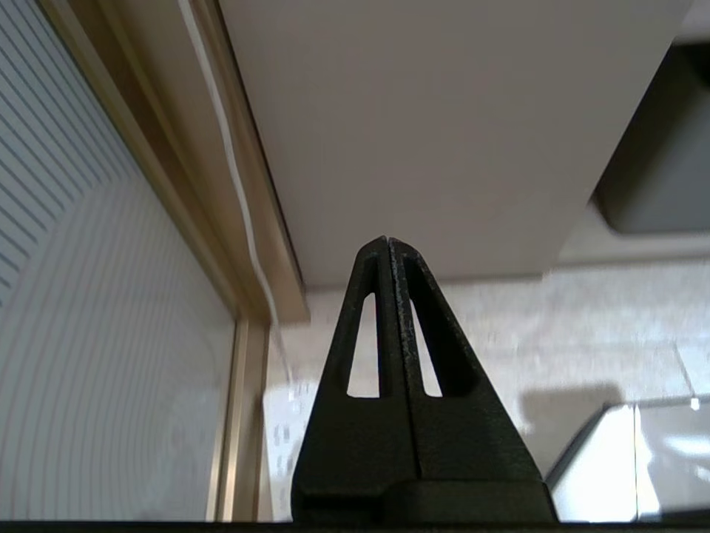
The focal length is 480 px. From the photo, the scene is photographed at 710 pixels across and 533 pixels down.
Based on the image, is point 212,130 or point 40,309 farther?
point 212,130

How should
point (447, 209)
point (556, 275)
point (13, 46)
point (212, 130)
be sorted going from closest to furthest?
1. point (13, 46)
2. point (212, 130)
3. point (447, 209)
4. point (556, 275)

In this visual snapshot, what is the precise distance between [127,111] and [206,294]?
0.26 meters

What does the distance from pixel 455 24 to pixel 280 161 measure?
9.50 inches

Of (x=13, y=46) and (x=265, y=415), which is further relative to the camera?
(x=265, y=415)

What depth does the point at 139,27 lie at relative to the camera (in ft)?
1.16

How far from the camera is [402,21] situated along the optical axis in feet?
1.37

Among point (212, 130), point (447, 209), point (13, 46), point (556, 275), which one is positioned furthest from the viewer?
point (556, 275)

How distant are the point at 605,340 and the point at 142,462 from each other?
0.68m

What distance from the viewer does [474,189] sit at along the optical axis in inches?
24.34

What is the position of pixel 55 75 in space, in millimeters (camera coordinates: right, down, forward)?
(-194, -123, 303)

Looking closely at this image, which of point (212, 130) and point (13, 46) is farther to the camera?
point (212, 130)

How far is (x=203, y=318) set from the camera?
0.56 m

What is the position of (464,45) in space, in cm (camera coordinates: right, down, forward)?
(9.8, -20.1, 44.1)

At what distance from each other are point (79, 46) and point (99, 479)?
0.30m

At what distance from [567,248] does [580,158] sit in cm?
27.1

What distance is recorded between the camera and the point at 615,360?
739 mm

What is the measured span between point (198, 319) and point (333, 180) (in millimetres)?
231

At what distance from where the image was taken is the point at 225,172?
19.67 inches

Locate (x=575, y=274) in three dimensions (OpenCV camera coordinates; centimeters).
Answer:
(37.2, 1.3, 82.2)

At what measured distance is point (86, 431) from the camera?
0.33 metres

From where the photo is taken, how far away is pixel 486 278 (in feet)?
2.70

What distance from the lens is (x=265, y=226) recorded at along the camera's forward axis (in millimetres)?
608
